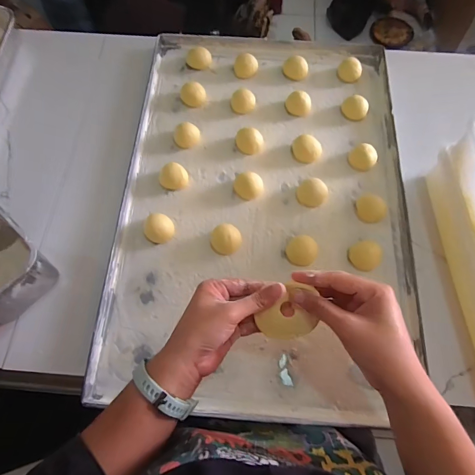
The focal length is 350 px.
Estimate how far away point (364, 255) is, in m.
0.464
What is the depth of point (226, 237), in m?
0.470
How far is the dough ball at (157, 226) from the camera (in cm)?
49.0
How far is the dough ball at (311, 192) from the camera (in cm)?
51.5
